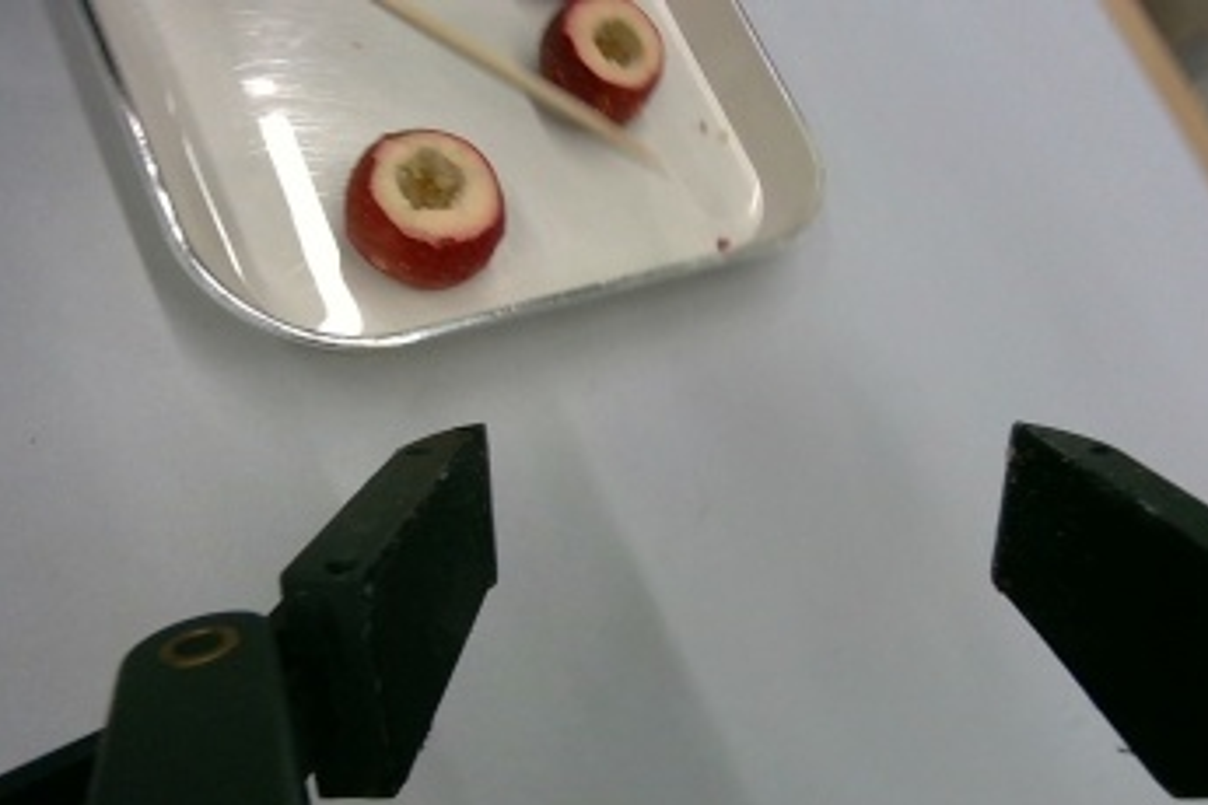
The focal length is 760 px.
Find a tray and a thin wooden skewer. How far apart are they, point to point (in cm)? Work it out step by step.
Tray: pixel (253, 85), depth ~ 15.8 cm
Thin wooden skewer: pixel (505, 71), depth ~ 18.5 cm
Gap in the image plane ~ 4.9 cm
Depth gap = 18.5 - 15.8 = 2.7 cm
Straight-line distance = sqrt(gap in the image plane**2 + depth gap**2) = sqrt(4.9**2 + 2.7**2) = 5.6 cm
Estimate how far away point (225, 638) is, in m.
0.06
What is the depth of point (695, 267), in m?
0.17
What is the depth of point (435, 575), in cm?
8.1
